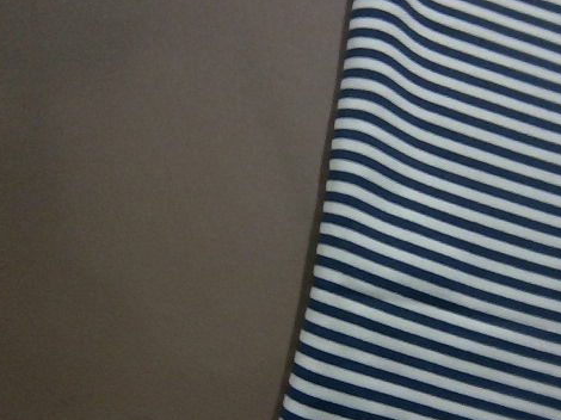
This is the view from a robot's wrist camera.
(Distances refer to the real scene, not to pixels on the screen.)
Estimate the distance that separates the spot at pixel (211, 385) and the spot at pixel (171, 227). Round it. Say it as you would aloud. five centimetres
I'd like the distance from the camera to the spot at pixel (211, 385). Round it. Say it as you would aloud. sixteen centimetres
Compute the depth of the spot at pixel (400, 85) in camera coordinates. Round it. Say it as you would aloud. seventeen centimetres
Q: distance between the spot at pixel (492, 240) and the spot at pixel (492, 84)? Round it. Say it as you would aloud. five centimetres
